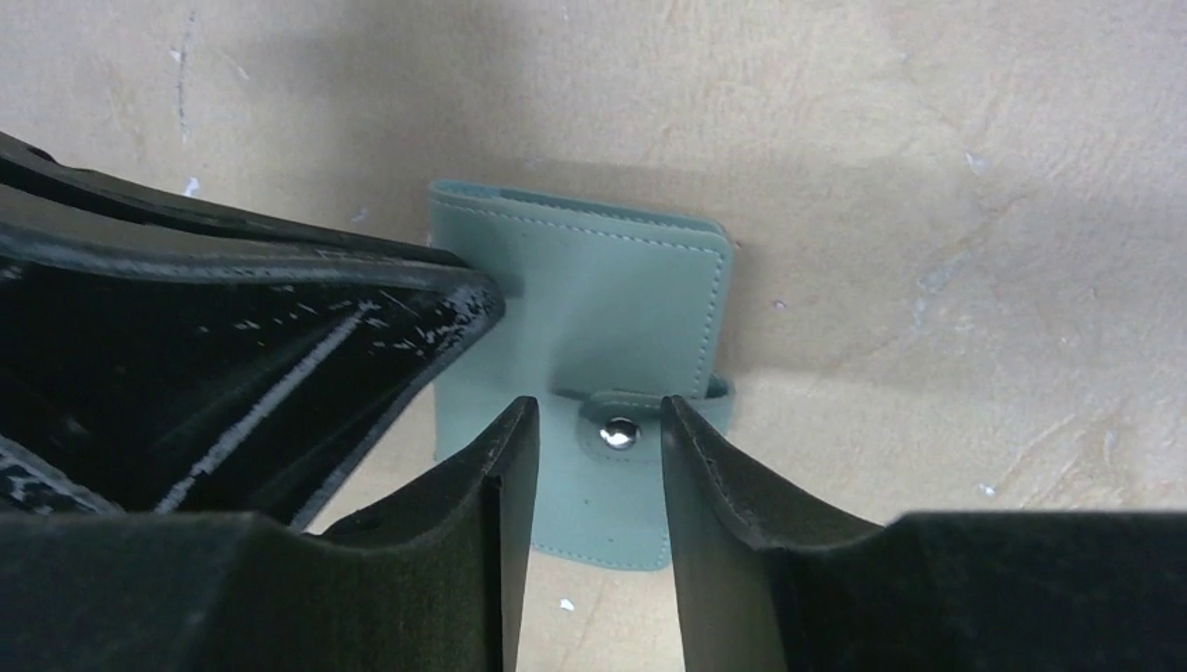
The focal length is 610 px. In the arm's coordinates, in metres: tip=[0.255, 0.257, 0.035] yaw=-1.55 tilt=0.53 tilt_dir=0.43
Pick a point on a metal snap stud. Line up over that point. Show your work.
Metal snap stud: at (620, 430)
Spot straight below the gripper: (603, 398)
Offset right in the picture ≈ 0.005 m
Offset up in the picture ≈ -0.009 m
Picture right, in the arm's axes = (cos(yaw), sin(yaw)) = (cos(-1.55), sin(-1.55)) = (0.021, -1.000)
Picture up, in the arm's axes = (-sin(yaw), cos(yaw)) = (1.000, 0.021)
Move = offset right * picture right + offset up * picture up = 0.005 * (0.021, -1.000) + (-0.009) * (1.000, 0.021) = (-0.009, -0.005) m
Target = tip + move = (0.255, 0.257) + (-0.009, -0.005) = (0.246, 0.252) m
Distance to move = sqrt((-0.009)^2 + (-0.005)^2) = 0.010 m
Lined up to begin with (within 0.02 m)? 0.010 < 0.02, so yes
